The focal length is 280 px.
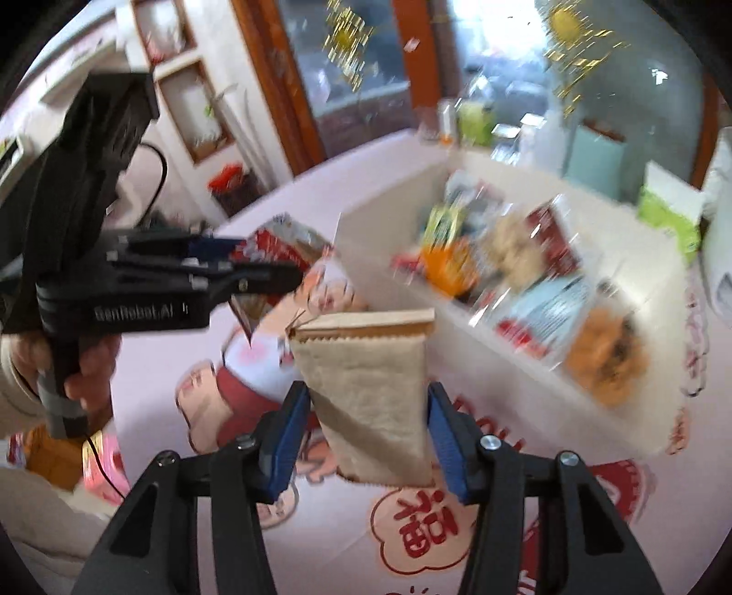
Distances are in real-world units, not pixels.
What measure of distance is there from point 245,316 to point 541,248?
26.8 cm

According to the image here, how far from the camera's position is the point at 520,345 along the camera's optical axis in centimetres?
17.5

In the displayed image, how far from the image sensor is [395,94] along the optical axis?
1345 mm

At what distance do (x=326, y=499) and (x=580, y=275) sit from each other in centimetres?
31.5

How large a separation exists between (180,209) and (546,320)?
1742 mm

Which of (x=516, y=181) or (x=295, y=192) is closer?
(x=516, y=181)

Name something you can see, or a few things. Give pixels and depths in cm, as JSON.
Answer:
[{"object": "cookie packet", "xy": [284, 242], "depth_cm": 15.9}, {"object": "beige paper-like snack packet", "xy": [371, 389], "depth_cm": 10.8}, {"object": "bin", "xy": [389, 274], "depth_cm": 19.1}]

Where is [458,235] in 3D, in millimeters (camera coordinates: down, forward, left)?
(-85, 283, -99)

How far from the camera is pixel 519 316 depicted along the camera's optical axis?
21.1 centimetres

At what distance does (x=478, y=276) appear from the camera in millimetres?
245

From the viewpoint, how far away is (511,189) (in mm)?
295

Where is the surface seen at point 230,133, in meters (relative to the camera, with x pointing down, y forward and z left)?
(-1.012, 1.184, 0.760)

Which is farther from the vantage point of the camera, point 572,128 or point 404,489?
point 572,128

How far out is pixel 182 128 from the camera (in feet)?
3.314

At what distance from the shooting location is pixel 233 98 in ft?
3.182

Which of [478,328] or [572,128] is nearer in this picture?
[478,328]

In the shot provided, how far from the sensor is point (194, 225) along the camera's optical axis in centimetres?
133.0

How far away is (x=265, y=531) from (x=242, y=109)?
1.609 meters
